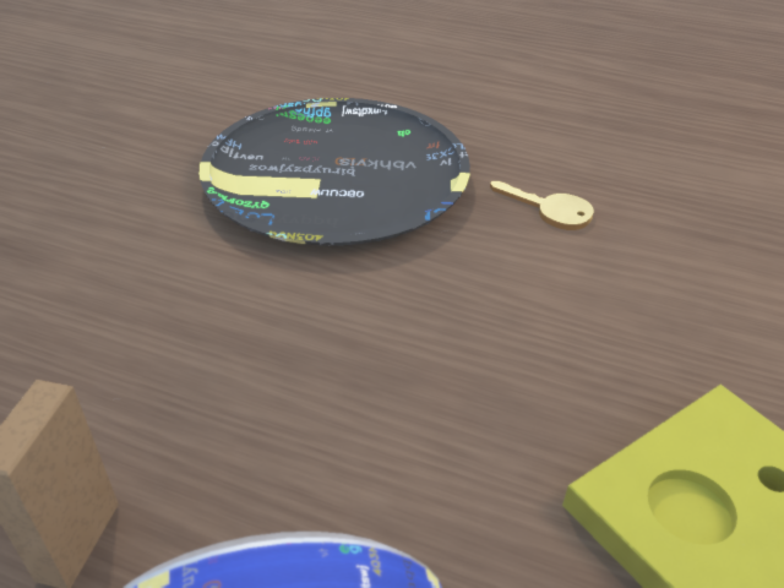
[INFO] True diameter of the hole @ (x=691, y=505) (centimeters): 2.7cm
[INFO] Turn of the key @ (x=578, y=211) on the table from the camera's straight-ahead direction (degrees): 66°
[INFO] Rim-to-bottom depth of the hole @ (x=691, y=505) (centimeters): 0.5cm
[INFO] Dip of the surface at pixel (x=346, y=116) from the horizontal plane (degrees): 20°
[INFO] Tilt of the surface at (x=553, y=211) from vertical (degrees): 89°
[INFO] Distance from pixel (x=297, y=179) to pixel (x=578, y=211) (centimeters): 14.4cm
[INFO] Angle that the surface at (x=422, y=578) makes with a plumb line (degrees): 35°
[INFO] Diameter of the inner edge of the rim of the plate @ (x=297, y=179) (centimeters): 12.9cm
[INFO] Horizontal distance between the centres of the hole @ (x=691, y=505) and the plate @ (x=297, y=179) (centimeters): 24.0cm
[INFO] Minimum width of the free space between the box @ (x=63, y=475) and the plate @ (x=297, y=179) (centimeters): 13.9cm
